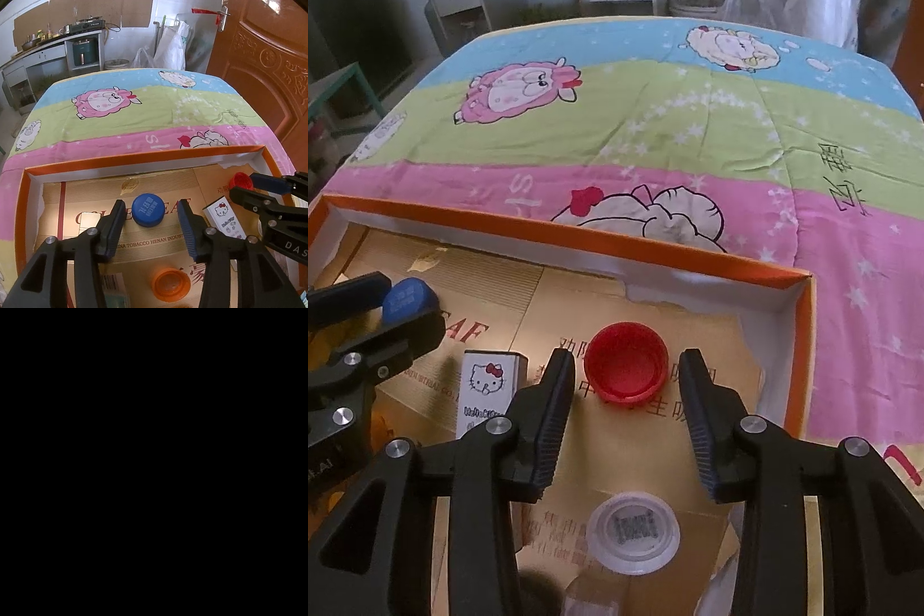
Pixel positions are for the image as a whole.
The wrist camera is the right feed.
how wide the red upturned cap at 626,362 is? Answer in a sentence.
Width-wise, the red upturned cap at 626,362 comes in at 2.9 centimetres.
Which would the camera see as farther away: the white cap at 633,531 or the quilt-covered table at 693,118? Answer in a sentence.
For the white cap at 633,531 versus the quilt-covered table at 693,118, the deeper object is the quilt-covered table.
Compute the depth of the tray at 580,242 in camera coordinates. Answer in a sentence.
The distance from the camera to the tray at 580,242 is 13.5 centimetres.
